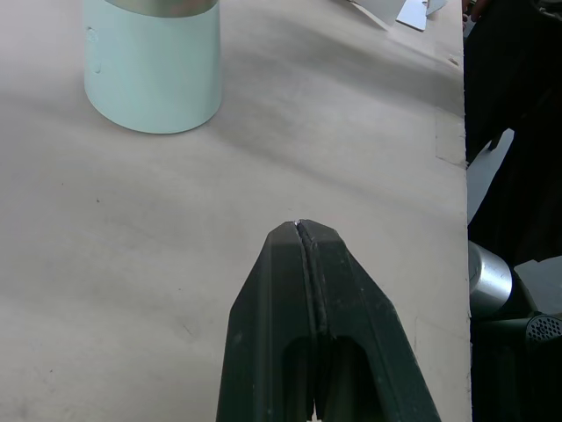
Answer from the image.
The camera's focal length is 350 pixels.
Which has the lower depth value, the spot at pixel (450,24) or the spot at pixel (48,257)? the spot at pixel (48,257)
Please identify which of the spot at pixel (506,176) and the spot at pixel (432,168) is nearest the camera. the spot at pixel (432,168)
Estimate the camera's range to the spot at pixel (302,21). 30.8cm
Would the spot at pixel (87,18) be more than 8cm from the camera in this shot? yes
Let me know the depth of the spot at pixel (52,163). 16.1cm
